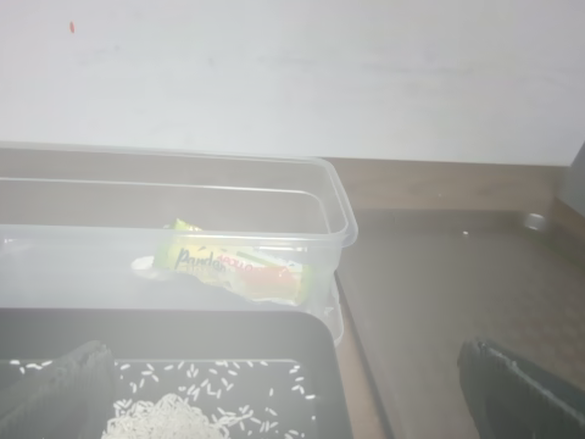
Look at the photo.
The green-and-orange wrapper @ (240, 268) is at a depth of 26 cm.
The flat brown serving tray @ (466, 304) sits 36 cm from the camera.
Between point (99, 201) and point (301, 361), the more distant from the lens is point (99, 201).
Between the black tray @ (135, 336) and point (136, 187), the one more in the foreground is the black tray @ (135, 336).
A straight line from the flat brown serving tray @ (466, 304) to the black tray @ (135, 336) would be 28 cm long.
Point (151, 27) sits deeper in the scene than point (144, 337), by 23 cm.
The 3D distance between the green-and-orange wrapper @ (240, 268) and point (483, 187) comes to 45 cm.
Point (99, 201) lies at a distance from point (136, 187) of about 4 cm.
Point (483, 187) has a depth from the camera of 58 cm.
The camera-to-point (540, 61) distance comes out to 58 cm.
